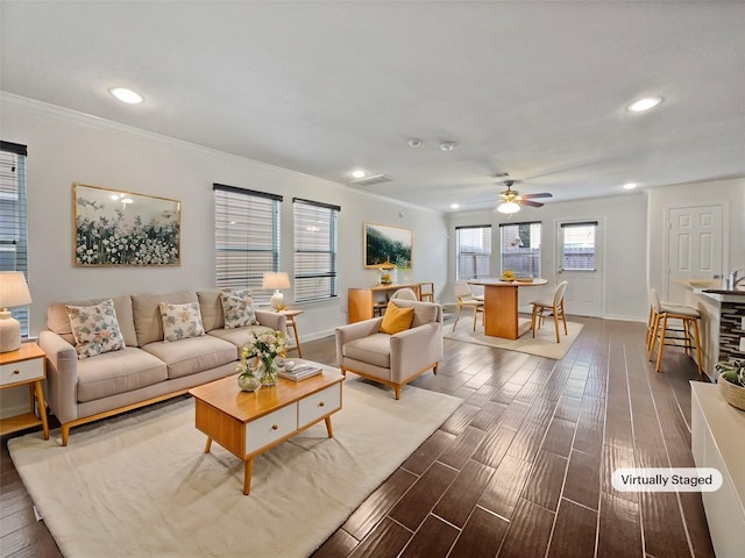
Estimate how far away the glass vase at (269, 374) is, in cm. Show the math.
Endpoints: (269, 360), (269, 386)
True size: about 17.8 cm
Apparent size = 386 - 360 = 26 px
Focal length: about 330 px
Distance = focal length * true size / apparent size = 330 * 17.8 / 26 = 225.9 cm
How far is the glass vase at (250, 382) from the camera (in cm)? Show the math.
Endpoints: (237, 382), (260, 382)
True size: about 15.5 cm
Apparent size = 260 - 237 = 23 px
Distance = focal length * true size / apparent size = 330 * 15.5 / 23 = 222.4 cm
